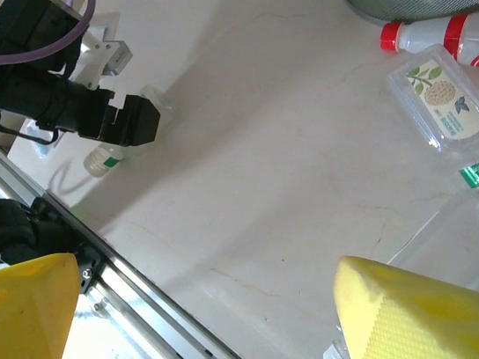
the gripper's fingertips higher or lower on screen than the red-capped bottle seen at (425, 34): Lower.
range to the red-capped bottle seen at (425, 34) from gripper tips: 376 millimetres.
